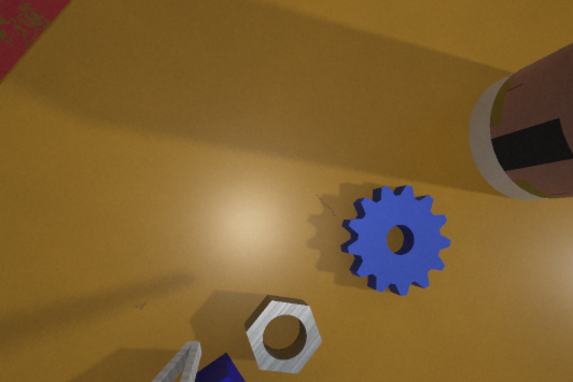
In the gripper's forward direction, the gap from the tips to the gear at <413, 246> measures 6.1 cm.
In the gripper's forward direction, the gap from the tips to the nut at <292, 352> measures 3.2 cm.
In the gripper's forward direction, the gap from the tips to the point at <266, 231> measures 6.2 cm.
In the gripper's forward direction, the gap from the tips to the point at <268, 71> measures 9.8 cm.
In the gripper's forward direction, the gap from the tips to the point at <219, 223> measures 6.1 cm.
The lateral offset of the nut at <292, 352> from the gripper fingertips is 3.1 cm to the left.
